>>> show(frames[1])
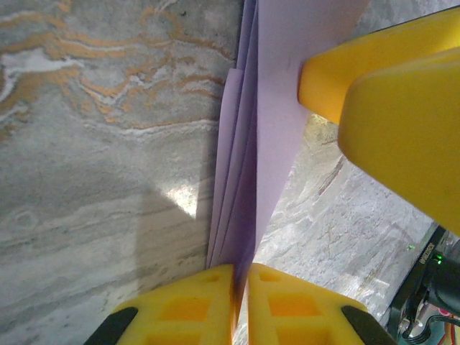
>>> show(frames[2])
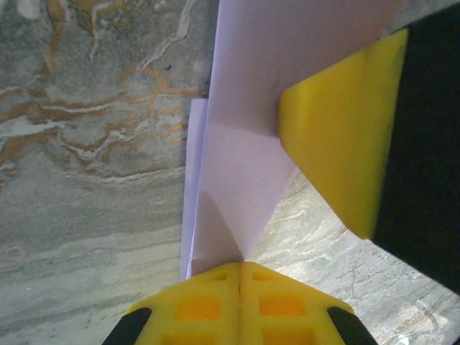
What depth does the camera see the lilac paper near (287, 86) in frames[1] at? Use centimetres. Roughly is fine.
9 cm
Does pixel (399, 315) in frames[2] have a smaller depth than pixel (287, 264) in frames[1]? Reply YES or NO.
NO
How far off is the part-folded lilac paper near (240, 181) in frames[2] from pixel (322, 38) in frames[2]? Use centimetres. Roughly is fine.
5 cm
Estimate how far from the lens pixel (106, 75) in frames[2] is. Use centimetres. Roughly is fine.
6 cm
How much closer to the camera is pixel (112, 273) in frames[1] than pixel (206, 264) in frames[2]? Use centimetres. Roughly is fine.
2 cm
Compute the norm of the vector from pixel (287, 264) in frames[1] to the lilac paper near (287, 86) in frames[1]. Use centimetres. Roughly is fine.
7 cm
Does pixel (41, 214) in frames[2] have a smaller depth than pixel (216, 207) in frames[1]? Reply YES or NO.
YES
